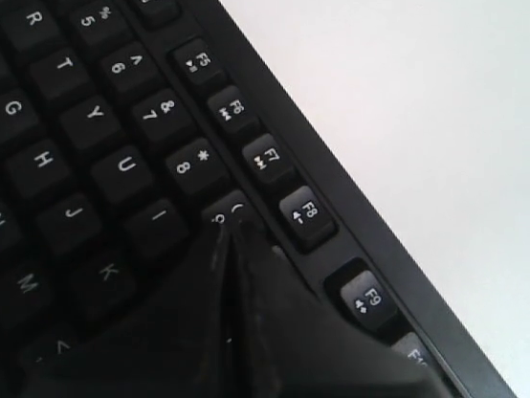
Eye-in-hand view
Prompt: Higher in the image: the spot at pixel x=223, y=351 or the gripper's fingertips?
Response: the gripper's fingertips

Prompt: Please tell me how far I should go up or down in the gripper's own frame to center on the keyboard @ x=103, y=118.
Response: up 3.3 centimeters

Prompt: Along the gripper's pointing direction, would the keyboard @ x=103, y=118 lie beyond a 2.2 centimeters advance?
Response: yes

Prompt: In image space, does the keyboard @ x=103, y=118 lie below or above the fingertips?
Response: above

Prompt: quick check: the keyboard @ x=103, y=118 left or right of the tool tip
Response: left

